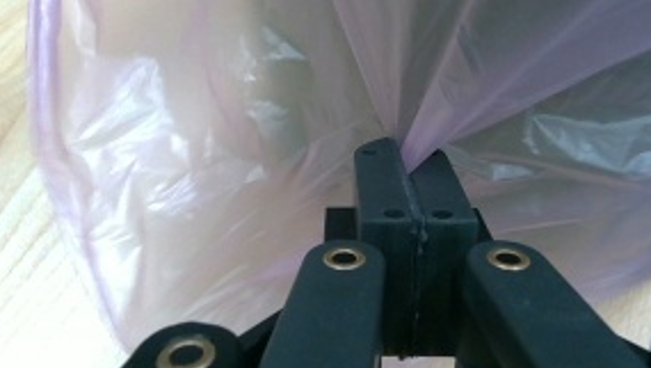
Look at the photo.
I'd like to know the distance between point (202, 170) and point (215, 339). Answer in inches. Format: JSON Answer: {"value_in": 4.9}
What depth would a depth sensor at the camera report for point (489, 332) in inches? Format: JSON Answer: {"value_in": 2.6}
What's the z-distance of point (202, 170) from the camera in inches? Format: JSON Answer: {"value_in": 7.1}
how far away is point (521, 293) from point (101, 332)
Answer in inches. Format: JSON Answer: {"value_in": 5.5}
